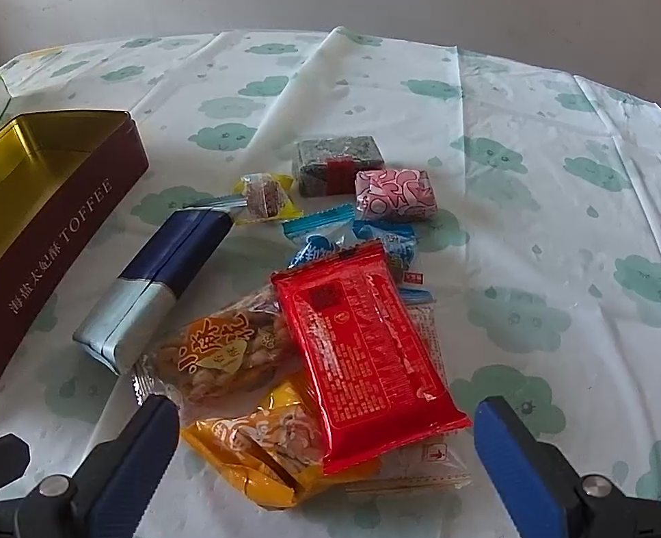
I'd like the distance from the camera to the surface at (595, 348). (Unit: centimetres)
21 cm
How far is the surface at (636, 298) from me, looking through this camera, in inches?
9 in
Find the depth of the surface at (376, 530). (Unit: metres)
0.16 m
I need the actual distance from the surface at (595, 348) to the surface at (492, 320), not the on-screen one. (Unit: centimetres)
7 cm
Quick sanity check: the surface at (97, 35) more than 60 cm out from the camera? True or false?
true
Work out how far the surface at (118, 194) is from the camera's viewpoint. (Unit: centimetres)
29 cm
